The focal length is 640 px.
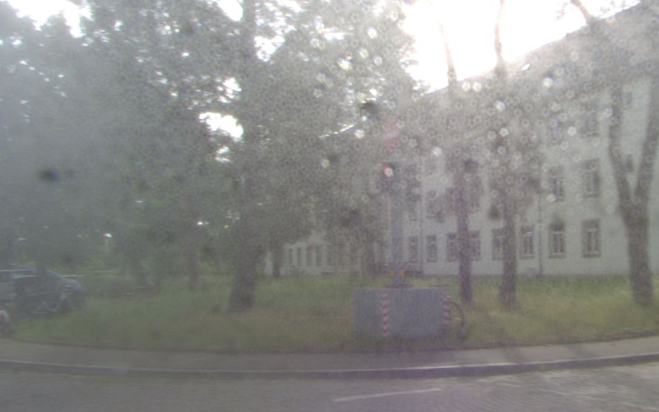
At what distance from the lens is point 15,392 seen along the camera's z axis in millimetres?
9119

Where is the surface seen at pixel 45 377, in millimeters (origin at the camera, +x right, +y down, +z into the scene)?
(-4274, 2558, 10532)

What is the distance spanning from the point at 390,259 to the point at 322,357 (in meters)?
48.4

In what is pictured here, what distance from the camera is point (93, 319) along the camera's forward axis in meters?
16.5

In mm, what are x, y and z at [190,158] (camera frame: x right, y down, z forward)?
(-2965, -966, 15016)

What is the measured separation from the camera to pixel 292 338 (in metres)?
12.6

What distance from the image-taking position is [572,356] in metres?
10.2

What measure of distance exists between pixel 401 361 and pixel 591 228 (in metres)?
32.0

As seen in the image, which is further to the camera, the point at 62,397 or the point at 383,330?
the point at 383,330

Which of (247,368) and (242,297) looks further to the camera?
(242,297)

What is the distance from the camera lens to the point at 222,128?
50.4 ft

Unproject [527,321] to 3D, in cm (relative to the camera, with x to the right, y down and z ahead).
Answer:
(441, 246, 1372)

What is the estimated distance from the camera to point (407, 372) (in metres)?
9.59

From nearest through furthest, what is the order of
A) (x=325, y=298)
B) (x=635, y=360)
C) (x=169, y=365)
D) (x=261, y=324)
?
(x=635, y=360) < (x=169, y=365) < (x=261, y=324) < (x=325, y=298)

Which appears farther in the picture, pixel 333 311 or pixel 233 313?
pixel 333 311

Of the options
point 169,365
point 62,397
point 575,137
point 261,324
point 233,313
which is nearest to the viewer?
point 62,397

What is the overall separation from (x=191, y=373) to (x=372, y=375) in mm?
2861

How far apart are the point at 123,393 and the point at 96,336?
19.5 feet

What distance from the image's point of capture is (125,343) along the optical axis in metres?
13.3

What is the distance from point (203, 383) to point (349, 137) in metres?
12.5

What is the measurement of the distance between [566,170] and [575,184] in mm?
1199

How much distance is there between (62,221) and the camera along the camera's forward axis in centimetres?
3262

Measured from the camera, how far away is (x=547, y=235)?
4026cm
